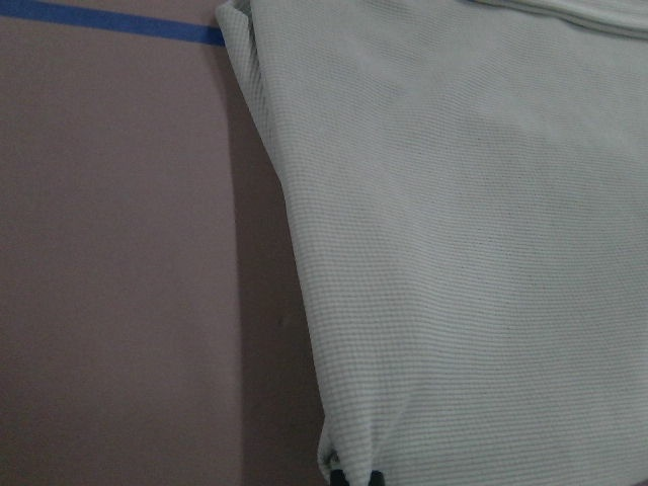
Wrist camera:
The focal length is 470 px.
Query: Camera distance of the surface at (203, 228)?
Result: 201 mm
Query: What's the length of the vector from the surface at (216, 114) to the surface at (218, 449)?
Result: 144 mm
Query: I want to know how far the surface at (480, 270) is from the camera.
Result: 215 mm
